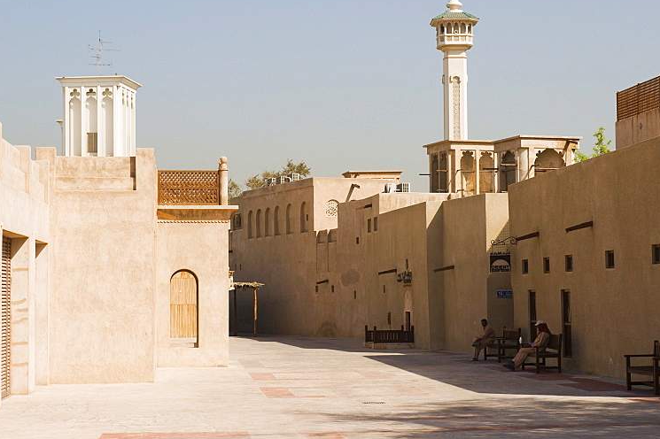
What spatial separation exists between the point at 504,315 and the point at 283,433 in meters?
17.6

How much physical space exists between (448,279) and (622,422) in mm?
20169

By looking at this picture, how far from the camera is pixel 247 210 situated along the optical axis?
6313 centimetres

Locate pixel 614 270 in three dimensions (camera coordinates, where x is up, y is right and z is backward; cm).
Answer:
(-109, 608, -2213)

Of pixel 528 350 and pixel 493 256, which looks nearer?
pixel 528 350

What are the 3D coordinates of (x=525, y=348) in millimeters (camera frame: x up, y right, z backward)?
(-3034, 4608, -24356)

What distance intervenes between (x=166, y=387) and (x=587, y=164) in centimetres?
1065

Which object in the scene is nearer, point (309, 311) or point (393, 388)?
point (393, 388)

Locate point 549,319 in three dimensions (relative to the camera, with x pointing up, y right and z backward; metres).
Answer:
(-2.55, 5.56, -26.20)

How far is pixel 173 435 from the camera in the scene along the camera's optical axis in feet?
45.6

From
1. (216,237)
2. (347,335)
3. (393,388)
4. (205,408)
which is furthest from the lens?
(347,335)

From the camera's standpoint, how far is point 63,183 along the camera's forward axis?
74.0 ft

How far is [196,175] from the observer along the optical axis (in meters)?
26.4

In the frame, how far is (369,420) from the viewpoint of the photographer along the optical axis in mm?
15575

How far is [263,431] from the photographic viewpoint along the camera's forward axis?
14404mm

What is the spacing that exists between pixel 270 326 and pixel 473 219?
2921cm

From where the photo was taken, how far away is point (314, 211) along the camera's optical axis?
53777 millimetres

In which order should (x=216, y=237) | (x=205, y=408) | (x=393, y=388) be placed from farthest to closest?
(x=216, y=237)
(x=393, y=388)
(x=205, y=408)

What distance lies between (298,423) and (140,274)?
26.4 ft

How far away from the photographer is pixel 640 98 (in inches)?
1080

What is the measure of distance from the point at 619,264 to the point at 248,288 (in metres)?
39.8

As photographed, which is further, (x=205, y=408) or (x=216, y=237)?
(x=216, y=237)

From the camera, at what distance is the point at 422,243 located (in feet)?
119
